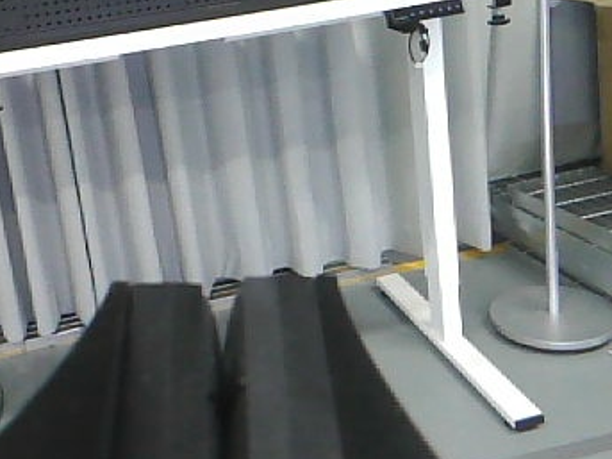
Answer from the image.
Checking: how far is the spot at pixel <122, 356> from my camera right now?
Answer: 10.0 cm.
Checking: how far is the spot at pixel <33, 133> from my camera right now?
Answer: 197.4 cm.
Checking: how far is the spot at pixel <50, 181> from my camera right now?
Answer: 203.2 cm.
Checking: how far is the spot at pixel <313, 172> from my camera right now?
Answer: 226.8 cm.
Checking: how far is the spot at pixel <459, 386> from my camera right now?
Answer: 188.4 cm.
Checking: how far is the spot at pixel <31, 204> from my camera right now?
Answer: 202.0 cm.
